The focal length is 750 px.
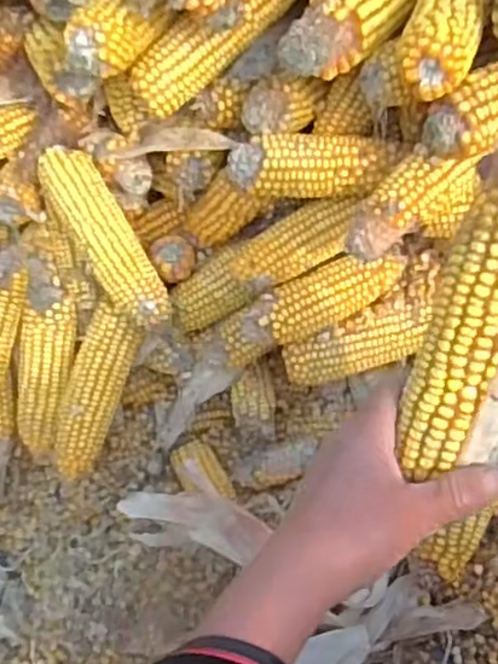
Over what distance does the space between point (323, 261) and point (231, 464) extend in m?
0.24

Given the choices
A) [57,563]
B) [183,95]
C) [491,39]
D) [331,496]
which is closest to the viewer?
[331,496]

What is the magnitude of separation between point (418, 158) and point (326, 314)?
149mm

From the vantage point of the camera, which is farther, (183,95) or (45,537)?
(45,537)

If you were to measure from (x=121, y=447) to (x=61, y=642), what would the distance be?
0.647 feet

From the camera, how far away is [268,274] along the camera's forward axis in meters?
0.64

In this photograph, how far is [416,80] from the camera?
51.2cm

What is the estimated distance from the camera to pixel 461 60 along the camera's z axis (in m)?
0.50

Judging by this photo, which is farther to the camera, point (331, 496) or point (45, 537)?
point (45, 537)

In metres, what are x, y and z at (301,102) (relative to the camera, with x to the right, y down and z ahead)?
(0.045, -0.186, 0.633)

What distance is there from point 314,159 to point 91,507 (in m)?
0.41

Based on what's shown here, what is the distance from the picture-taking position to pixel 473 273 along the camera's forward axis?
33.7cm

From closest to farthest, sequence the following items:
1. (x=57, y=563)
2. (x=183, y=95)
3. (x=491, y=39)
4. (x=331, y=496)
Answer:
(x=331, y=496), (x=491, y=39), (x=183, y=95), (x=57, y=563)

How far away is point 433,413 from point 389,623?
1.188 ft

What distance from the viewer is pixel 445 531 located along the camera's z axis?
0.59 m

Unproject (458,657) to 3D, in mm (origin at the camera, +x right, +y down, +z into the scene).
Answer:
(197, 307, 668)

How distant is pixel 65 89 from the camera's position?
66.2cm

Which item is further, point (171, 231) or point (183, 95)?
point (171, 231)

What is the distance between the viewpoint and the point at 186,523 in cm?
64.3

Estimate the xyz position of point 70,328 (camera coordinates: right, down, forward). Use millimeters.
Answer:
(-163, 0, 714)

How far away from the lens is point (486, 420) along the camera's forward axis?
1.148ft

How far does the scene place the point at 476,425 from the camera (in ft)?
1.15

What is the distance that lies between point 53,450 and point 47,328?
11.3cm
